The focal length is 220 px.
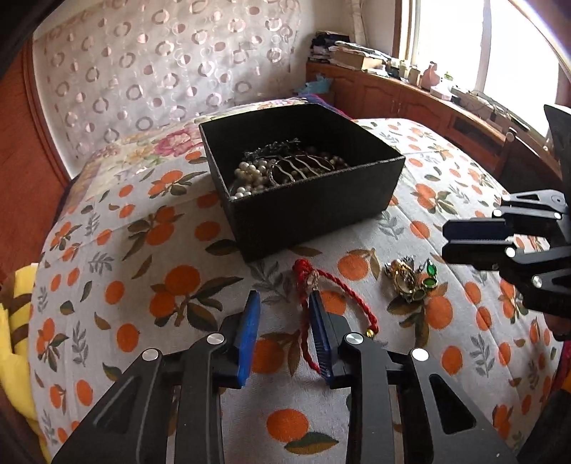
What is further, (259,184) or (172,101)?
(172,101)

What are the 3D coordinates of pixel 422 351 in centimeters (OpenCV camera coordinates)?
(5.0, 4.0, 6.2)

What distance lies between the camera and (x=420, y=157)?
249 millimetres

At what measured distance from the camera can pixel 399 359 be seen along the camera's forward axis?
66mm

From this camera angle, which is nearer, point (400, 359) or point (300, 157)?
point (400, 359)

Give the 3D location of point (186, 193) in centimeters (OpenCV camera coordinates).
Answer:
(-9.7, -4.8, 19.6)

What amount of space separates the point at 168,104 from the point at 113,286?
197.2cm

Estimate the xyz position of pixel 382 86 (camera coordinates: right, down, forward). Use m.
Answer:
(0.678, -1.094, 1.130)

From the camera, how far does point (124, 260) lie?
14.7cm

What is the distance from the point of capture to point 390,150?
0.142 meters

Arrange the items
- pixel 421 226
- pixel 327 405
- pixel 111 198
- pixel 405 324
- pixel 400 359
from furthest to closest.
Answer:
pixel 111 198, pixel 421 226, pixel 405 324, pixel 327 405, pixel 400 359

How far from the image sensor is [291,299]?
0.433ft

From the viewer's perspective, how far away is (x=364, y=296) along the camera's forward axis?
132 mm

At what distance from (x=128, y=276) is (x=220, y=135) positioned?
0.486ft

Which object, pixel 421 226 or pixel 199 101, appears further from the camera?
pixel 199 101

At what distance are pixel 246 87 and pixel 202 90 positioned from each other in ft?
1.329

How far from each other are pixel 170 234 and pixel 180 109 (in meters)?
1.958

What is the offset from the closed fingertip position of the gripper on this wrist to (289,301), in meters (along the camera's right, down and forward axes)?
(0.003, 0.001, 0.000)

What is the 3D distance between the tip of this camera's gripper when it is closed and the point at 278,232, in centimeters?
4.2

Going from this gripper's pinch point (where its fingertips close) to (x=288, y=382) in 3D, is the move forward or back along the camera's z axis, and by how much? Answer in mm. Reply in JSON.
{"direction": "back", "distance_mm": 29}

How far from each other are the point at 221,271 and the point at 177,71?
78.35 inches

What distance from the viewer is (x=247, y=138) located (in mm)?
197

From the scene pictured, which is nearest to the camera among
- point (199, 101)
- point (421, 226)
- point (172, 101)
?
point (421, 226)

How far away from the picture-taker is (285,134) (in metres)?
0.209

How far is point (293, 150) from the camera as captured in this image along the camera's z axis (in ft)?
0.688

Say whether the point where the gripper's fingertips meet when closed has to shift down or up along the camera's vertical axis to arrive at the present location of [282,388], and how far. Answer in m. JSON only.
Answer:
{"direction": "down", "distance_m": 0.043}

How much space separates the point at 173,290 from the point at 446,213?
255 mm
